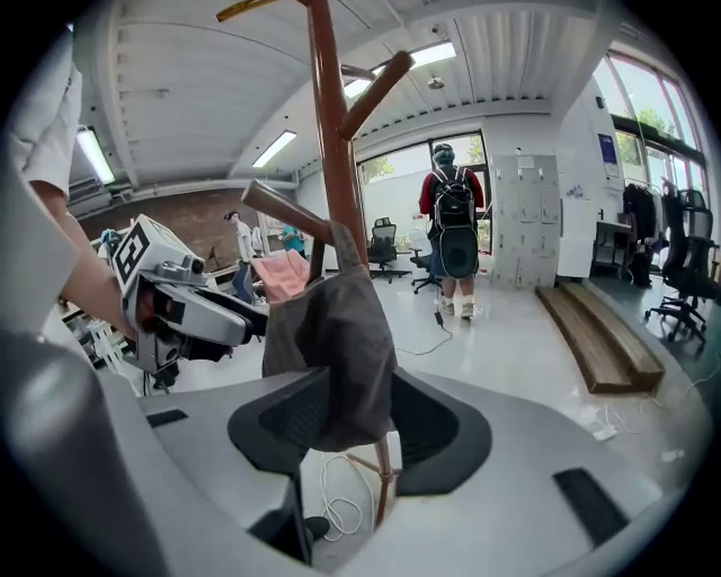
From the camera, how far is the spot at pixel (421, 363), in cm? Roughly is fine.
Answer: around 115 centimeters
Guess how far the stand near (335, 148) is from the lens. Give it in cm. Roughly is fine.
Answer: around 13 centimeters
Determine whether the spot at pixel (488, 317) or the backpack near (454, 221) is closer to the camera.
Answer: the backpack near (454, 221)
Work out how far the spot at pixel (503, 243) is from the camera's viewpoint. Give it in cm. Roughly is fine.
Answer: around 189 centimeters
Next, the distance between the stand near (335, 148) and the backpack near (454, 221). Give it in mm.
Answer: around 1524 millimeters
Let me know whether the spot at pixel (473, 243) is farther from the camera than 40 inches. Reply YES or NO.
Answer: YES
